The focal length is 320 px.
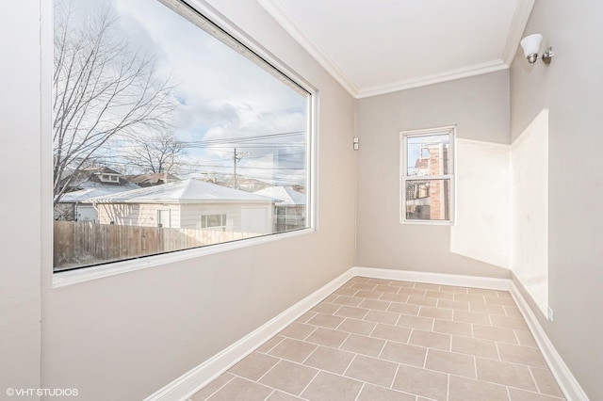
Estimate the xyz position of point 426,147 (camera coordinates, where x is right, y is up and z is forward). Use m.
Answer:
(1.73, 0.74, 4.45)

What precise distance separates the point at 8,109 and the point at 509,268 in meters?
4.70

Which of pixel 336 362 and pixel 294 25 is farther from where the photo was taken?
pixel 294 25

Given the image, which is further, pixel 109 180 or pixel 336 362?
pixel 336 362

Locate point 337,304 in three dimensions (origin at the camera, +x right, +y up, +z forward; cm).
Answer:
(39, -113, 348)

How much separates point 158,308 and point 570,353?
236 centimetres

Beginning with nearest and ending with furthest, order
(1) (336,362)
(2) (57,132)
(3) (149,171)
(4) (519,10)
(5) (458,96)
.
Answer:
(2) (57,132)
(3) (149,171)
(1) (336,362)
(4) (519,10)
(5) (458,96)

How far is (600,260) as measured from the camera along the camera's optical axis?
1512mm

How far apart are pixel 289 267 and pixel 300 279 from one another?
0.82 ft

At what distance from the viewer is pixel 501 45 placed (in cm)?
347

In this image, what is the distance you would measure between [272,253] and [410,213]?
2504mm

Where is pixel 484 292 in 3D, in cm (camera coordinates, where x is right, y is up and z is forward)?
(222, -111, 388)

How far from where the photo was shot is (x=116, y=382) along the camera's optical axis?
1.50m

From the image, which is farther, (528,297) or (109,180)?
(528,297)

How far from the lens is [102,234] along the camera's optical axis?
60.9 inches

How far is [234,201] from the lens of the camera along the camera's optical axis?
2.51m

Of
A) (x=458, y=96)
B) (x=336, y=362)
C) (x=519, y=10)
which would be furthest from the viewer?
(x=458, y=96)

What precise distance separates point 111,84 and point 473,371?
2.75m

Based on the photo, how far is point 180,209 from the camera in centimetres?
203

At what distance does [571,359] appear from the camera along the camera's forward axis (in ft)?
6.10

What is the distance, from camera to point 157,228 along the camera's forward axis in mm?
1853

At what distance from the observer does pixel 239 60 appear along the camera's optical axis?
2520 mm

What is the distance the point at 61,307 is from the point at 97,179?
59cm
